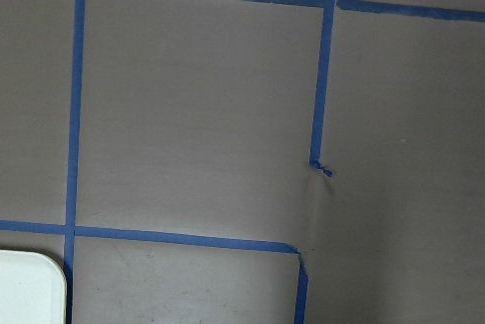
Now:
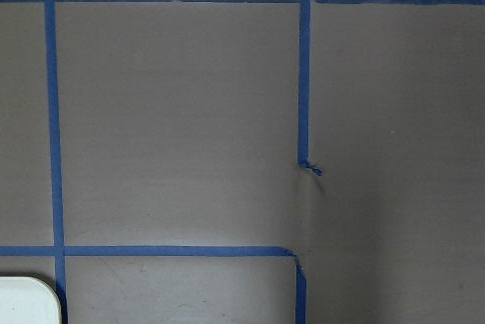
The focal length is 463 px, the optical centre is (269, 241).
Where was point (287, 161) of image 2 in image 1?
[299, 161]
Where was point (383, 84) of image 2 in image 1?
[398, 94]
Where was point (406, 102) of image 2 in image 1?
[419, 113]
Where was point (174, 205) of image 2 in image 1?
[185, 194]
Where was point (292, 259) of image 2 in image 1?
[296, 256]
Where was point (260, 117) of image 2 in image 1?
[277, 116]
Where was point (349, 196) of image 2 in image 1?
[357, 199]
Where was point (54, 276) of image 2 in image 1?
[62, 255]
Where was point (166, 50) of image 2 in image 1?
[190, 43]
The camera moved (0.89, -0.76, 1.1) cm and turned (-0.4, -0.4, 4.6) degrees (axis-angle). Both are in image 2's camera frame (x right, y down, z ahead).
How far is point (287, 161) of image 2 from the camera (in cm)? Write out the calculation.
In image 1: (299, 161)
Lens distortion: small
With the camera's turn undone = (299, 161) rotated by (0.4, 0.4, -4.6) degrees = (296, 155)
Shift in x = 296 − 287 = 9 px, too small to triangulate
Depth ≈ 45.1 cm
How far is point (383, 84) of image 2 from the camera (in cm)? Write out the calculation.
In image 1: (398, 94)
Lens distortion: small
With the camera's turn undone = (398, 94) rotated by (0.4, 0.4, -4.6) degrees = (389, 80)
Shift in x = 389 − 383 = 6 px, too small to triangulate
Depth ≈ 44.3 cm
